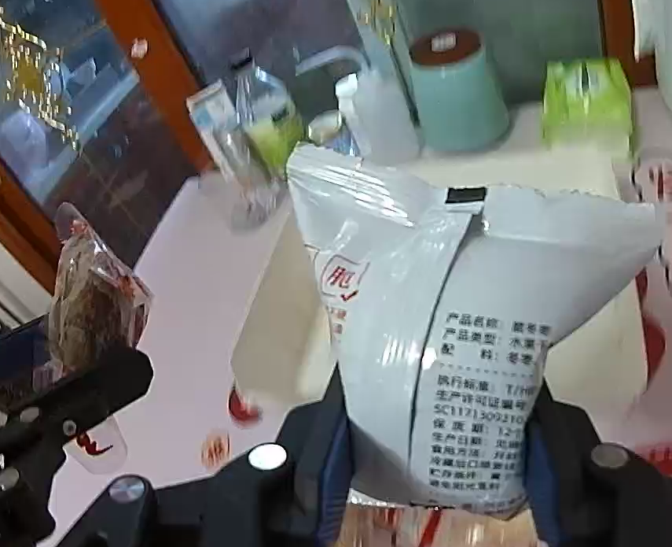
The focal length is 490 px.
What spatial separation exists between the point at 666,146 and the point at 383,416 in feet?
1.75

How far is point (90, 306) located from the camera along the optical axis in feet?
0.49

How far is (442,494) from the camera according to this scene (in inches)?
3.76

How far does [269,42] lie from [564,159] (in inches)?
17.70

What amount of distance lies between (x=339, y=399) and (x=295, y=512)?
31 mm

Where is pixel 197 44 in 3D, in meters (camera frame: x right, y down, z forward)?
(-0.224, -0.335, 0.649)

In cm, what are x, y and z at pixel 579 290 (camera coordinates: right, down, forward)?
(5.0, 0.4, 9.0)

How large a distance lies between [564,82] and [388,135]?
0.751 feet

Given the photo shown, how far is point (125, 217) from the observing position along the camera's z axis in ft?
4.54

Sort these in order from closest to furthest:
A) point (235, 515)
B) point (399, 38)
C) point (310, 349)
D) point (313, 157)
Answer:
point (235, 515) < point (313, 157) < point (310, 349) < point (399, 38)

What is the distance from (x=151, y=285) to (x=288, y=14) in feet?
1.41

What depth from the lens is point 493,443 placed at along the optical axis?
0.298 ft

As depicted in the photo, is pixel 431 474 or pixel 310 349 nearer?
pixel 431 474

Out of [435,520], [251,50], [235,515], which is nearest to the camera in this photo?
[235,515]

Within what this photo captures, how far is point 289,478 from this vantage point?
0.08 metres

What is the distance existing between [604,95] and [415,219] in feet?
1.50

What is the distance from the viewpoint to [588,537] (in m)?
0.06

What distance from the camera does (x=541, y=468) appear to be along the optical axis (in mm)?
80

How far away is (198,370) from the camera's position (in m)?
0.53

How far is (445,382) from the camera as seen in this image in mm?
93

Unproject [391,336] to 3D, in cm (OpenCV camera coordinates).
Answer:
(1.1, 1.3, 9.7)

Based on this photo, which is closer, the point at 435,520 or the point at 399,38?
the point at 435,520

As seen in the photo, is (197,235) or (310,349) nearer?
(310,349)
